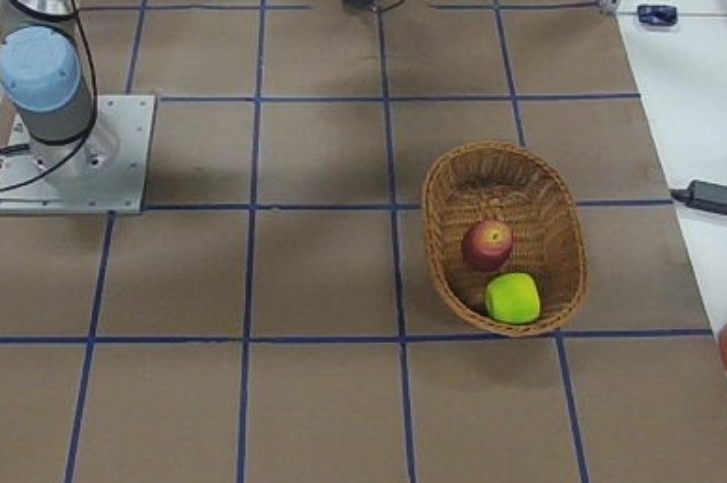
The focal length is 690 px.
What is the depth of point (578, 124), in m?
1.264
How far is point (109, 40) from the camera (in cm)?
138.3
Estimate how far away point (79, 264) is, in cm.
113.1
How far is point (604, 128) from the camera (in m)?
1.261
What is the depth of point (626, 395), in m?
1.014
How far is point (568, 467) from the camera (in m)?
0.969
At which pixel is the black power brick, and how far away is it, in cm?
(699, 193), 126.1 cm
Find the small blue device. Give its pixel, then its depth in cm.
(647, 14), 149.4 cm
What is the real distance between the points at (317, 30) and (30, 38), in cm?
56.8
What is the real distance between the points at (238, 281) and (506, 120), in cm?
57.5
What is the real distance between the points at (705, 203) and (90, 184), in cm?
109.9
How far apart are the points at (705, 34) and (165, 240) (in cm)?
121.7
